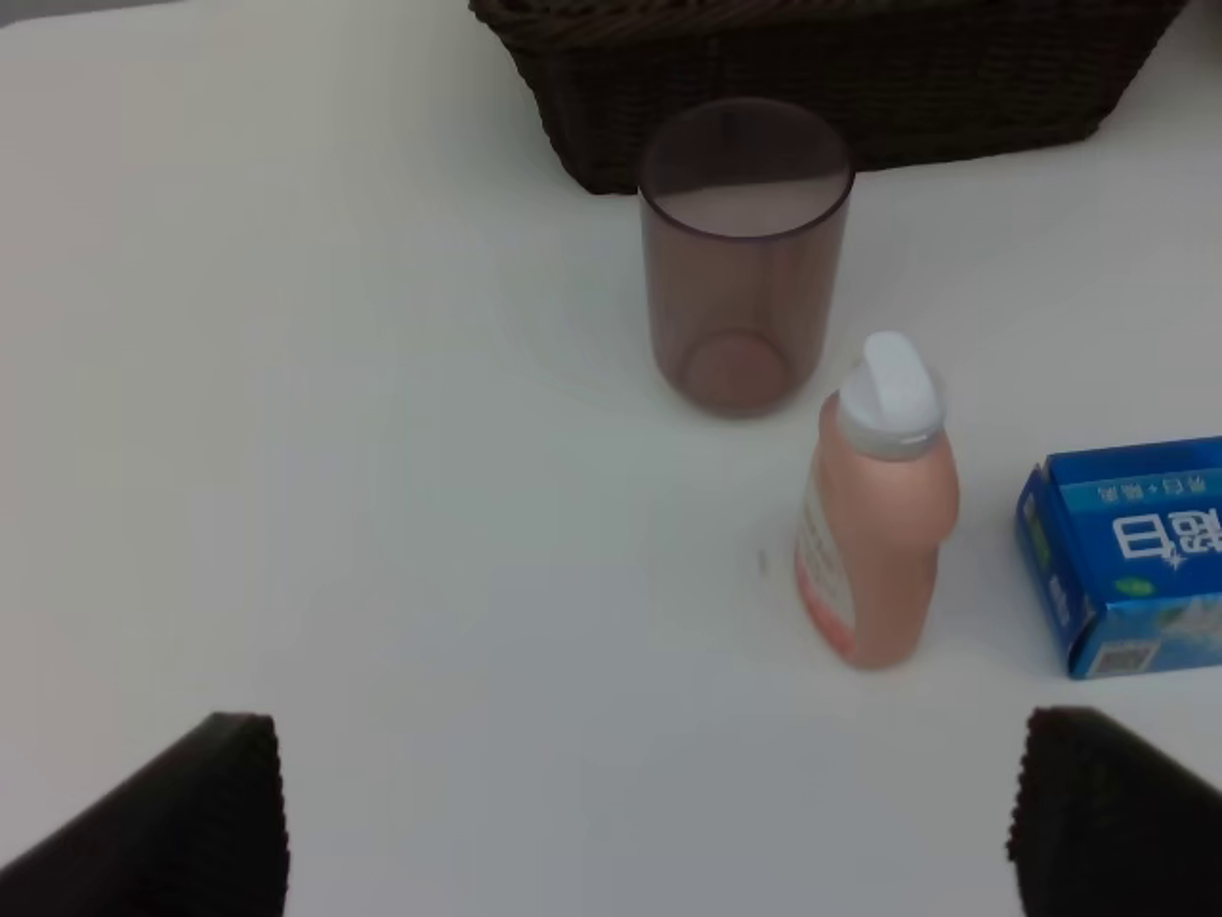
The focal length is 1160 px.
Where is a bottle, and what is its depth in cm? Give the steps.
Pixel: (877, 518)
Edges: (805, 486), (957, 516)
Apparent size = √((957 - 805)² + (516 - 486)²) = 155 px
True size ≈ 4.6 cm
Depth = focal length × true size / apparent size = 1160 × 4.6 / 155 = 34.4 cm
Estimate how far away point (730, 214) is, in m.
0.385
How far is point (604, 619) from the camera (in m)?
0.400
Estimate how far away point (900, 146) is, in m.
0.516
